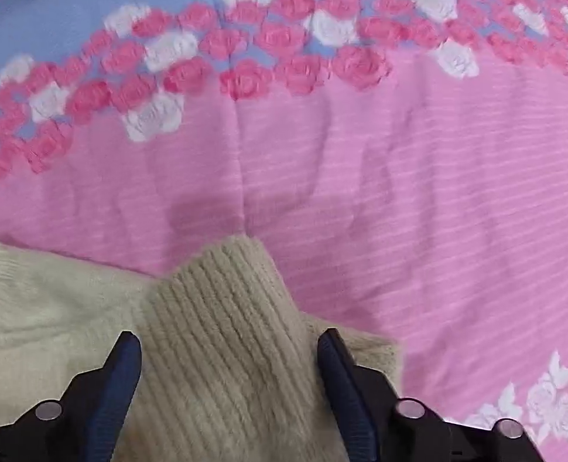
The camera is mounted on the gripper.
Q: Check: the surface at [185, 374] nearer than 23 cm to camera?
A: Yes
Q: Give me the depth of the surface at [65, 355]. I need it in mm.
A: 126
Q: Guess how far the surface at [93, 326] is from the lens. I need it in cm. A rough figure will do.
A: 13
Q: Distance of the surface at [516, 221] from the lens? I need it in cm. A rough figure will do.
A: 16
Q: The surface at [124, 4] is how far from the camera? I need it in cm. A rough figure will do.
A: 23
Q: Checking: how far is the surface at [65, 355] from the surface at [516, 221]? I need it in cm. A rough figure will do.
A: 22
